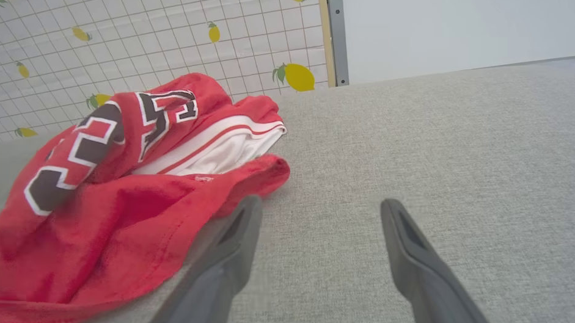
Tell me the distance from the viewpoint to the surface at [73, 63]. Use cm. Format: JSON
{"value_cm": 90.0}

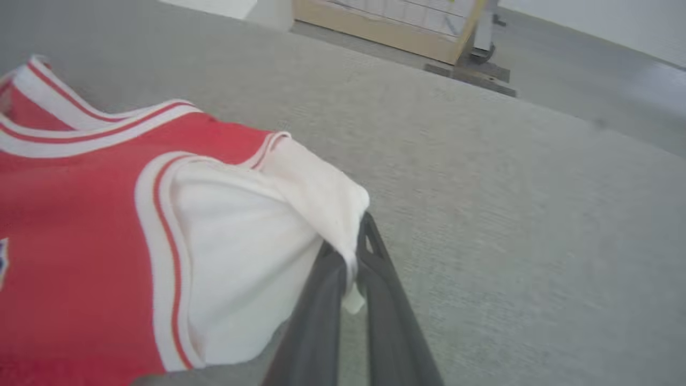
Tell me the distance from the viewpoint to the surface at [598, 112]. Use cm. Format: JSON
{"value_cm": 69.2}

